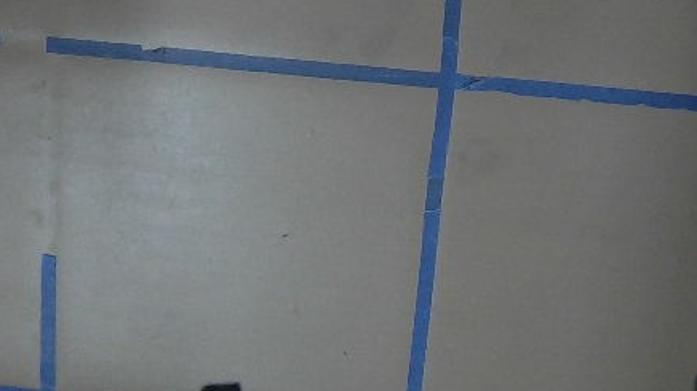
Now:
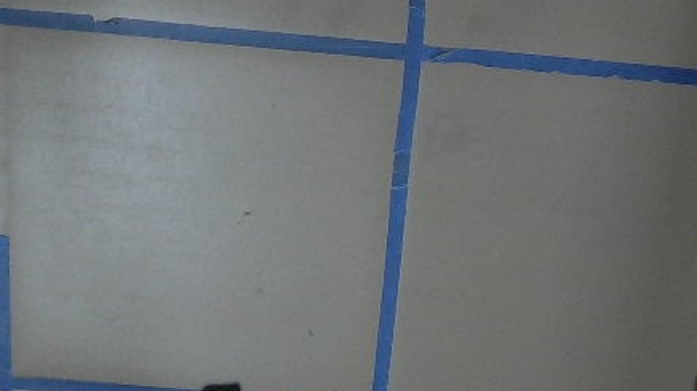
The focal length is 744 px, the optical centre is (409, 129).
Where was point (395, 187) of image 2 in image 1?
[428, 211]
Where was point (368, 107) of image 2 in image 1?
[403, 134]
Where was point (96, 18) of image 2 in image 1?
[145, 47]
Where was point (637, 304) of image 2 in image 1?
[664, 327]
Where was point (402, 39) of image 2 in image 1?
[436, 67]
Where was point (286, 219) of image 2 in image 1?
[323, 241]
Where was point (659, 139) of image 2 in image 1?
[685, 166]
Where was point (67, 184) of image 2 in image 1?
[114, 206]
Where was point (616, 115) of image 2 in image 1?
[643, 142]
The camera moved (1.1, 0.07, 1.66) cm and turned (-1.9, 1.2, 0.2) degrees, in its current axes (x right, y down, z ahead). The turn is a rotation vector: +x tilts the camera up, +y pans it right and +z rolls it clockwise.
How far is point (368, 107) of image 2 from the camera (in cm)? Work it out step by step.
Same point in image 1: (403, 134)
Lens distortion: small
Without the rotation = (403, 134) rotated by (1.9, -1.2, -0.2) degrees = (387, 109)
Shift in x = 387 - 368 = 19 px
Pixels from centre = 387 - 409 = -22 px
Depth = (focal length * move right - pixels from centre * move ahead) / shift = (744 * 1.1 - (-22) * 1.66) / 19 = (818.4 - (-36.52)) / 19 = 854.92 / 19 = 45.0 cm
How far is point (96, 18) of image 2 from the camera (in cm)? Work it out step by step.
Same point in image 1: (145, 47)
Lens distortion: small
Without the rotation = (145, 47) rotated by (1.9, -1.2, -0.2) degrees = (126, 22)
Shift in x = 126 - 96 = 30 px
Pixels from centre = 126 - 409 = -283 px
Depth = (focal length * move right - pixels from centre * move ahead) / shift = (744 * 1.1 - (-283) * 1.66) / 30 = (818.4 - (-469.78)) / 30 = 1288.18 / 30 = 42.9 cm
